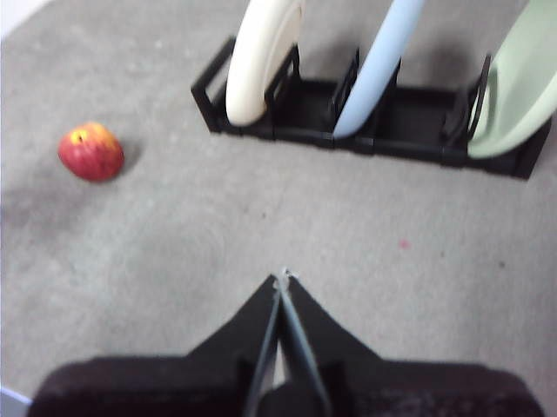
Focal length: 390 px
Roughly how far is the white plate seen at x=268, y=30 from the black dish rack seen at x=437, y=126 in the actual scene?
23.3 centimeters

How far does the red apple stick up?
6.3 centimeters

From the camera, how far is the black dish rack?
48.1 centimeters

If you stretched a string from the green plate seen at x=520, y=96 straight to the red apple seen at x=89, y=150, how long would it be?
49.0 centimeters

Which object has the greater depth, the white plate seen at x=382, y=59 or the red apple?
the red apple

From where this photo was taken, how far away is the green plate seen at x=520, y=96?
38.7 centimeters

